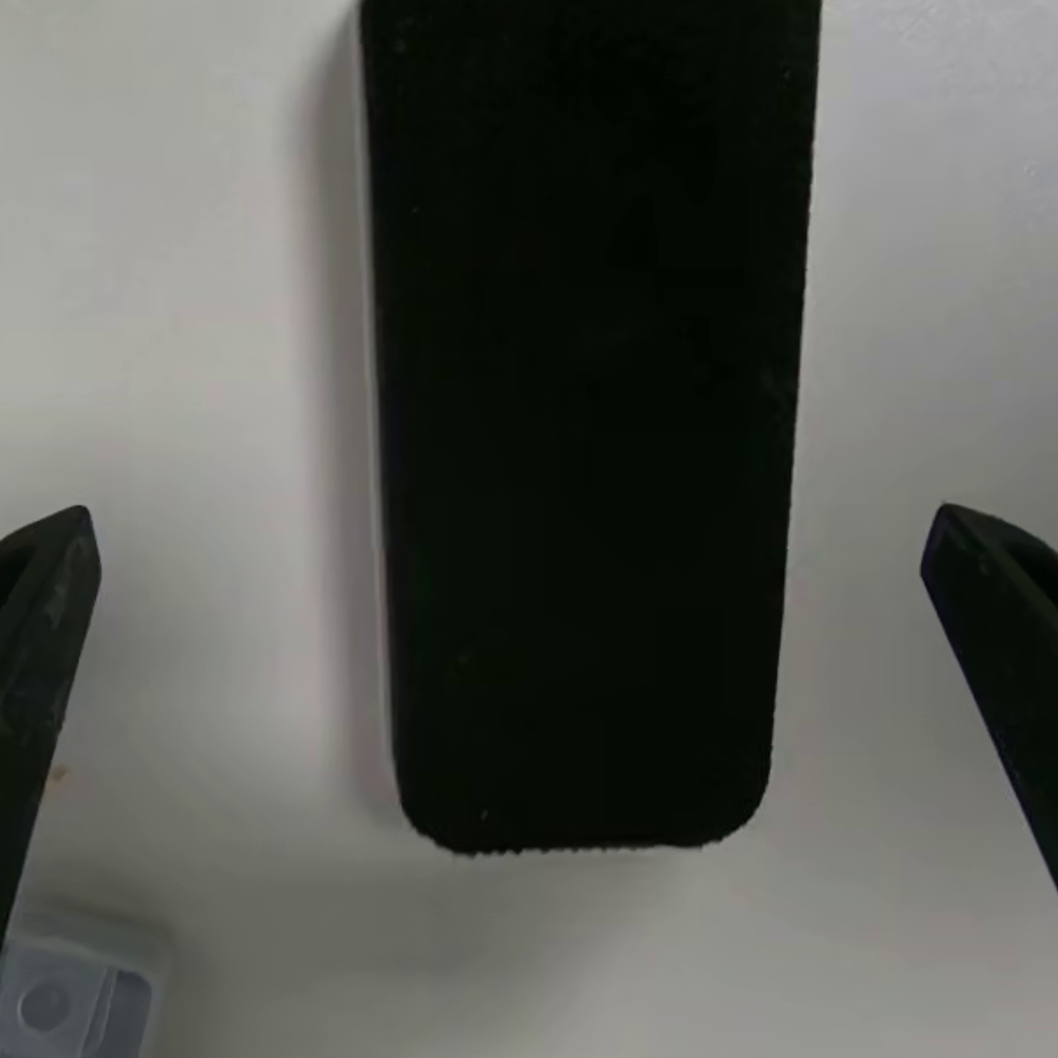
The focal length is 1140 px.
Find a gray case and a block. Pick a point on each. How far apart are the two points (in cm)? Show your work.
Gray case: pixel (62, 1057), depth ≈ 20.9 cm
Block: pixel (588, 372), depth ≈ 14.7 cm
Difference in the image plane ≈ 14.6 cm
Depth difference = 20.9 - 14.7 = 6.2 cm
Straight-line distance = √(difference in the image plane² + depth difference²) = √(14.6² + 6.2²) = 15.9 cm
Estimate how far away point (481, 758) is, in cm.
16.5
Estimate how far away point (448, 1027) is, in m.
0.224
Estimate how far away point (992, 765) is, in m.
0.203
